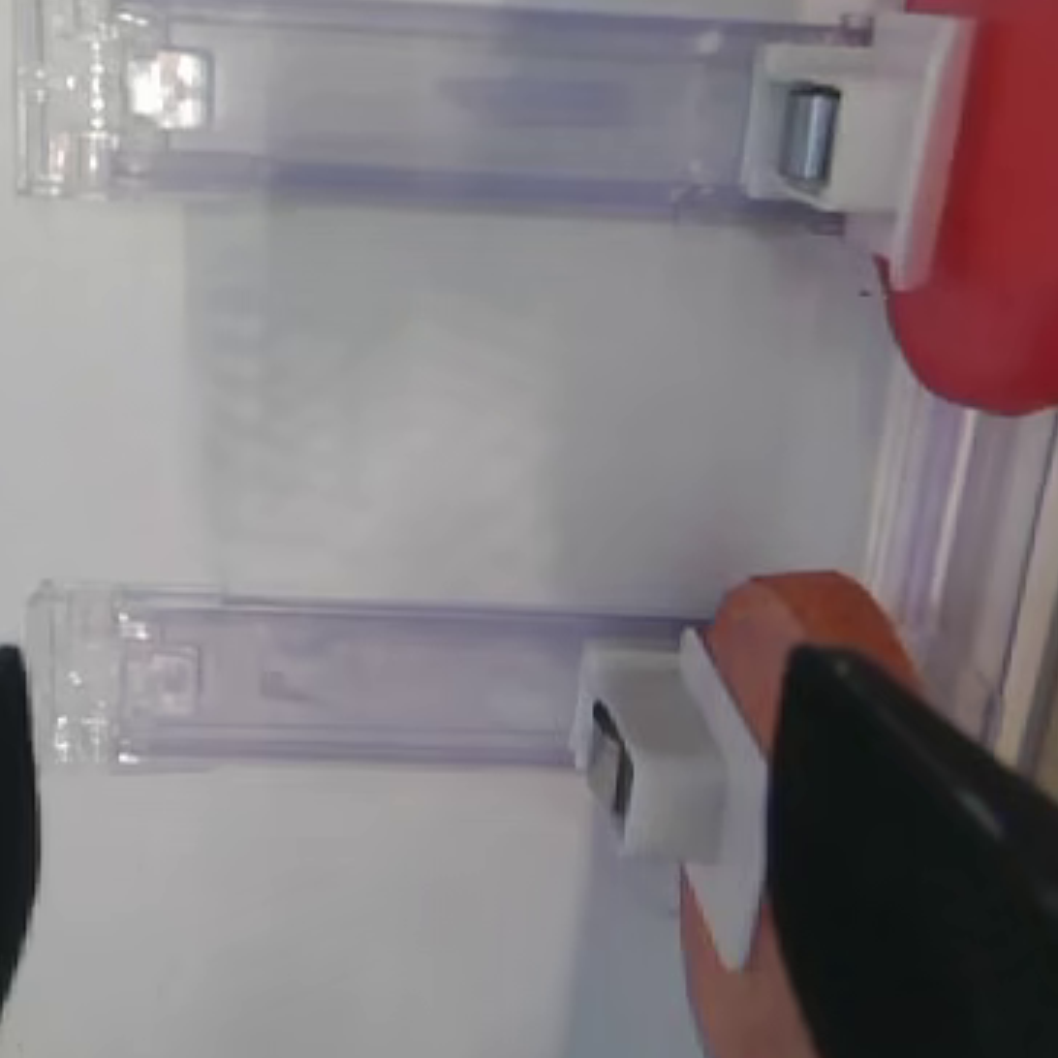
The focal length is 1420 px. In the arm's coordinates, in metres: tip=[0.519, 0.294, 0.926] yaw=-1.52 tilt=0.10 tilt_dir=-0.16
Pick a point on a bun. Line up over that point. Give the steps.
Bun: at (739, 1024)
Going straight down, the gripper lands at: (373, 311)
Error right in the image ≈ 0.059 m
Error up in the image ≈ -0.105 m
Image right, in the arm's axes = (cos(yaw), sin(yaw)) = (cos(-1.52), sin(-1.52)) = (0.051, -0.999)
Image up, in the arm's axes = (-sin(yaw), cos(yaw)) = (0.999, 0.051)
Move = error right · image right + error up · image up = 0.059 · (0.051, -0.999) + (-0.105) · (0.999, 0.051) = (-0.102, -0.064) m
Target = tip + move = (0.519, 0.294) + (-0.102, -0.064) = (0.417, 0.230) m
Distance to move = √((-0.102)² + (-0.064)²) = 0.120 m
Already lined up (within 0.02 m)? 0.120 ≥ 0.02, so no
